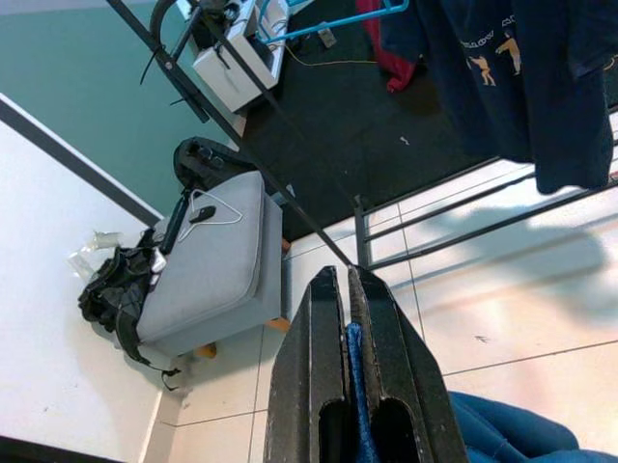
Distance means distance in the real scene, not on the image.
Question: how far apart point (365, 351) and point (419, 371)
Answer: 11 mm

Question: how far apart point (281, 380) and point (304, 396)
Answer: 8 mm

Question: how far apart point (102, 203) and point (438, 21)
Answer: 1175 mm

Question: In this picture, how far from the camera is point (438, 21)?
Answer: 603 mm

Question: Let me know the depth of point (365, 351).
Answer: 77 mm

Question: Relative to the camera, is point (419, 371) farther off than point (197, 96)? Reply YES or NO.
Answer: NO

